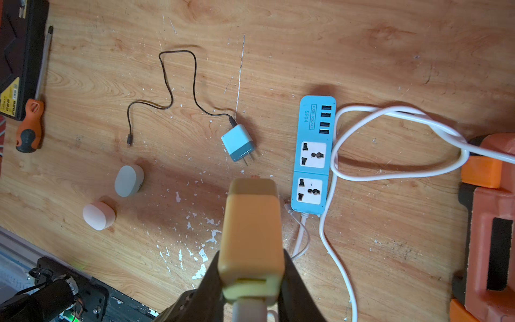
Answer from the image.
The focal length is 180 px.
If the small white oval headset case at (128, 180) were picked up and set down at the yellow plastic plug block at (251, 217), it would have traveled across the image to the right.
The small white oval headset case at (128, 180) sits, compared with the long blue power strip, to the left in the photo.
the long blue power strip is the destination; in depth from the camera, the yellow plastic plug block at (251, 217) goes farther
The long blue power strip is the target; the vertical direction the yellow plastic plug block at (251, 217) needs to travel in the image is up.
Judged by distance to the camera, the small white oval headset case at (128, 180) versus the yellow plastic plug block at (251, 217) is farther.
